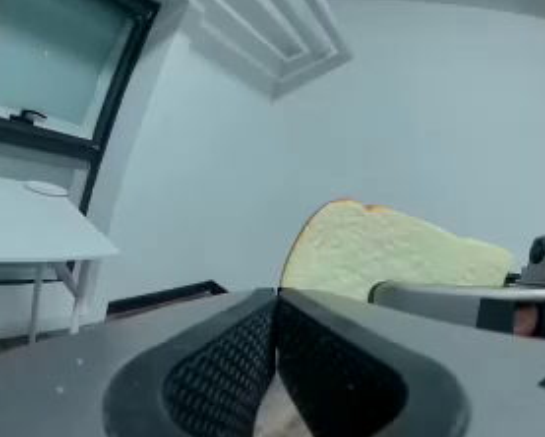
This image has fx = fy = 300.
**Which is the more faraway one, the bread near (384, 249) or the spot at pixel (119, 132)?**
It would be the spot at pixel (119, 132).

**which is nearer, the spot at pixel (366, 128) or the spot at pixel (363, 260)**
The spot at pixel (363, 260).

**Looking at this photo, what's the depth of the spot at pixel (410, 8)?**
4.9 feet.

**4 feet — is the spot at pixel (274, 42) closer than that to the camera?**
nope

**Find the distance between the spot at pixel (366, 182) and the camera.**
I'd say 5.6 feet.

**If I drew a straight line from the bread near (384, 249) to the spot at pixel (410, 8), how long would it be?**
My estimate is 6.8 feet.

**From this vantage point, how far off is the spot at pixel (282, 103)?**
The camera is 6.5 feet from the spot at pixel (282, 103).

